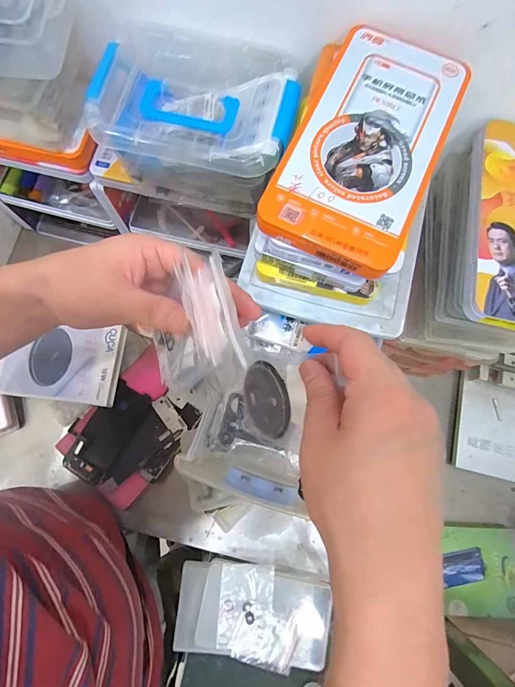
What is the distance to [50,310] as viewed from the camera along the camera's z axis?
0.800ft

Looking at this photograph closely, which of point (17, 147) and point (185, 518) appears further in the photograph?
point (185, 518)

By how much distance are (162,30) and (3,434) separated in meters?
0.547

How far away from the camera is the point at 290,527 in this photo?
477mm

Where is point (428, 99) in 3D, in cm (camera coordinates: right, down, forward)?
(12.8, -18.2, 24.8)

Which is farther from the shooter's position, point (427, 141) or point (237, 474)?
point (237, 474)

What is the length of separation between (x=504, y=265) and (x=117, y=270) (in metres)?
0.305

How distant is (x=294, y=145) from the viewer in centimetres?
24.1

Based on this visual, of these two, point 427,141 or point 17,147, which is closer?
point 427,141

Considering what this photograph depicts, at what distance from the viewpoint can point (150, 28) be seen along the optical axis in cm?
29.8

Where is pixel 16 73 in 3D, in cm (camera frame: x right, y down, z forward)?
(-21.2, -23.6, 29.1)

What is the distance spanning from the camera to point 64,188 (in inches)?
18.49

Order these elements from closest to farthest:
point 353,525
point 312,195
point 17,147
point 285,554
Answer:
1. point 353,525
2. point 312,195
3. point 17,147
4. point 285,554

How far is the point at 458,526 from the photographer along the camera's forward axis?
47.3cm

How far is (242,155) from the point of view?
28.3 cm

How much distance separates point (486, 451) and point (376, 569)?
1.511 feet

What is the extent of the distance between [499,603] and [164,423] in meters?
0.507

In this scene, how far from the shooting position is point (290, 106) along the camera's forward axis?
11.18 inches

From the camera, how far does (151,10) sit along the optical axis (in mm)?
284

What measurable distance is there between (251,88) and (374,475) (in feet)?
1.103

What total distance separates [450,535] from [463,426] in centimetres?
15.3

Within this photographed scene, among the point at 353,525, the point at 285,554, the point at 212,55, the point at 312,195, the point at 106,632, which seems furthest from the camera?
the point at 285,554

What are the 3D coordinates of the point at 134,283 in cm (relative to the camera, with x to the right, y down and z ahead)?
(-8.6, -4.2, 23.2)
